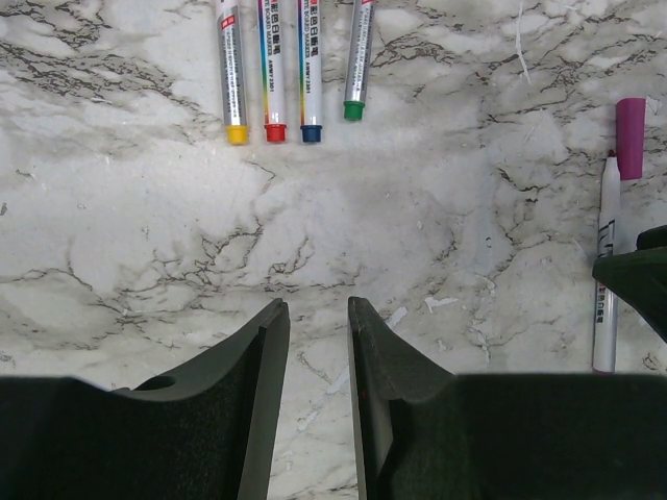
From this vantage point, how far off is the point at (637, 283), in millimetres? roughly 193 mm
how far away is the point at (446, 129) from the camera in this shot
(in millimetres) roughly 208 mm
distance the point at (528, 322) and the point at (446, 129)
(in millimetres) roughly 118 mm
